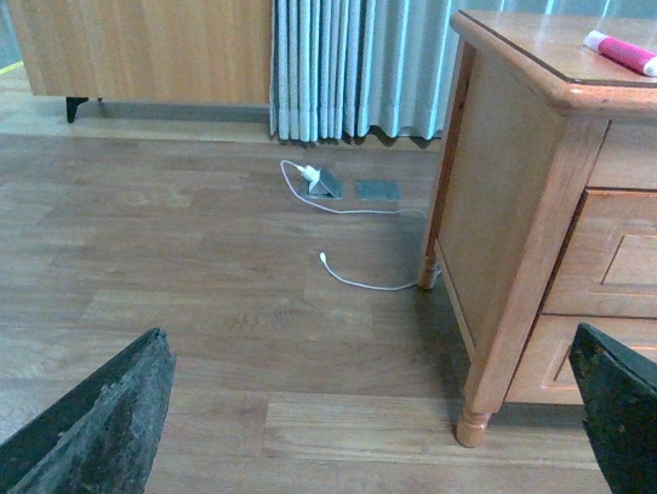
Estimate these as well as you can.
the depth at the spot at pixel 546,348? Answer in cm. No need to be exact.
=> 57 cm
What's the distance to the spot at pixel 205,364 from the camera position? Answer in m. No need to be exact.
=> 0.82 m
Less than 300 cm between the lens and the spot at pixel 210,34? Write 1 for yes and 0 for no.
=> 1
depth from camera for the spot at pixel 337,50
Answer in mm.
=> 1532 mm
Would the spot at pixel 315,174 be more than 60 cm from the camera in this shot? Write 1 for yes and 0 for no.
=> 1
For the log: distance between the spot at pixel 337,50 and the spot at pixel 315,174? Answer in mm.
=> 426 mm
